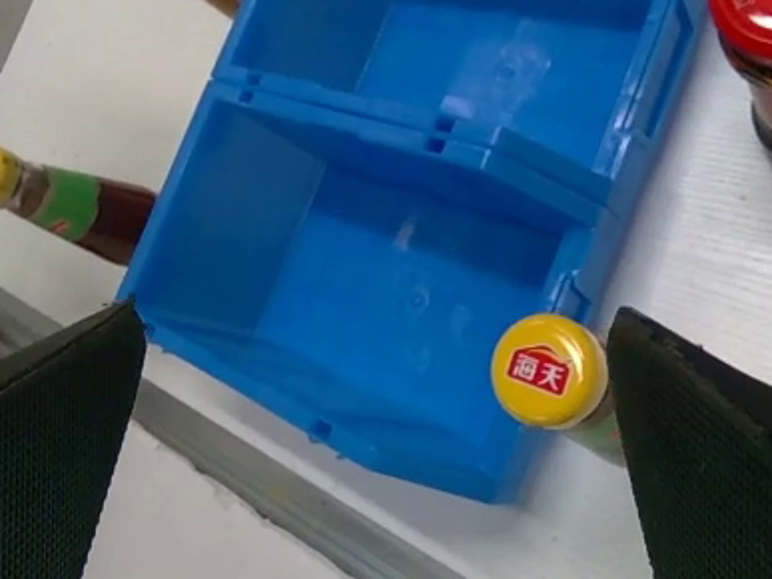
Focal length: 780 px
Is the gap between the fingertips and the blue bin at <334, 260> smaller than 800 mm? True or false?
true
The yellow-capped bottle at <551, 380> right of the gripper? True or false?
true
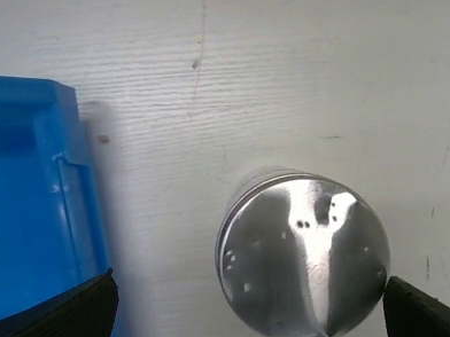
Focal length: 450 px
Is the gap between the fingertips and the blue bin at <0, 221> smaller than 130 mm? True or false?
false
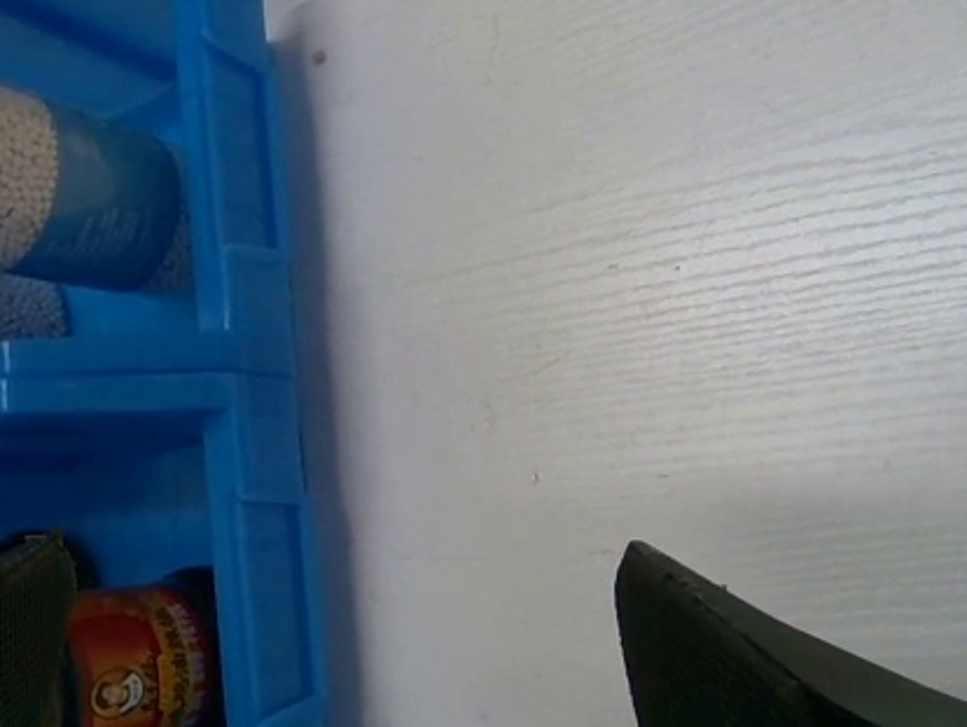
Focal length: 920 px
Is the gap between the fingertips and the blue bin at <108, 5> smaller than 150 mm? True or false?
false
